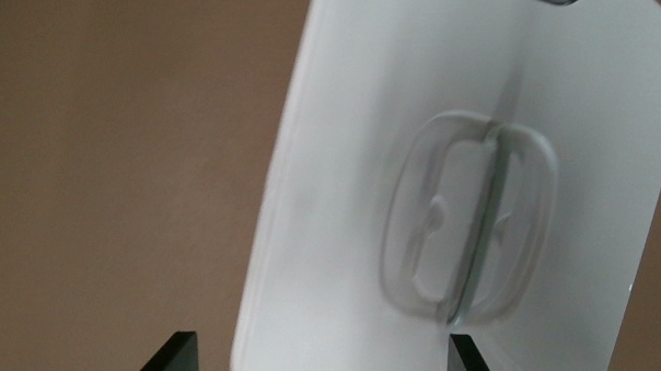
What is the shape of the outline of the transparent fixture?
Its outline is a rounded oblong.
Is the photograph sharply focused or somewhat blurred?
The photograph is somewhat blurred.
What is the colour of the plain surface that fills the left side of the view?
The surface on the left side is brown.
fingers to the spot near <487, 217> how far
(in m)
0.132
